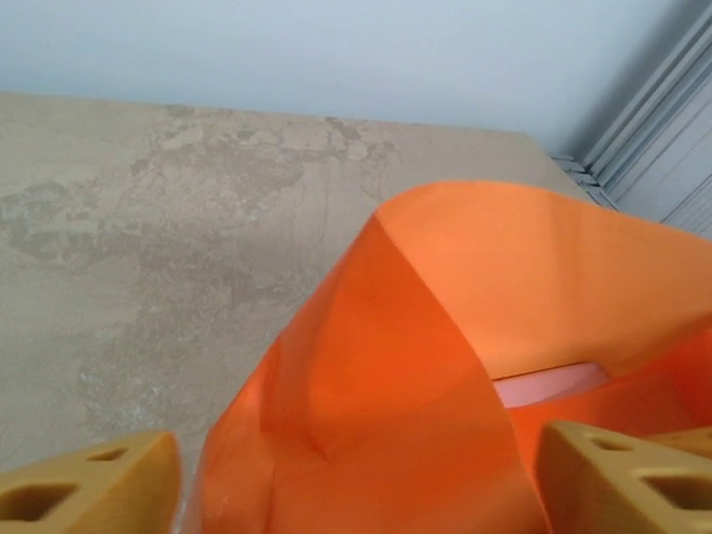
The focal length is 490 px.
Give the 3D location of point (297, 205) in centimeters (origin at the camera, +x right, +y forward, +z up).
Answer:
(-5.1, 42.1, 5.3)

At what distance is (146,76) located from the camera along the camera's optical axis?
0.462m

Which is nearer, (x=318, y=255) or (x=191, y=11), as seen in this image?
(x=318, y=255)

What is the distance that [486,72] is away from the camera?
626mm

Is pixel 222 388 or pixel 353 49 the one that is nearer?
pixel 222 388

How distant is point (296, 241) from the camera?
38.9cm

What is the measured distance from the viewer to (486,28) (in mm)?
570

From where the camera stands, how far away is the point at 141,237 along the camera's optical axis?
0.336m

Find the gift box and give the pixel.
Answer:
(549, 384)

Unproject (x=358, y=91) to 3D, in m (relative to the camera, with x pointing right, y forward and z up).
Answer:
(0.003, 0.570, 0.205)

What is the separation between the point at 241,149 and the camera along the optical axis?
0.449 meters

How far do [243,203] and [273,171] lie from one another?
5.9cm

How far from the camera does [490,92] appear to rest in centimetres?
65.4

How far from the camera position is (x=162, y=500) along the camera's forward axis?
87 millimetres

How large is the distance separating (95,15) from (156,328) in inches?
11.55

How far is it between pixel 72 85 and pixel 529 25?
1.677 feet

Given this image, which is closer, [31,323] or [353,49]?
[31,323]
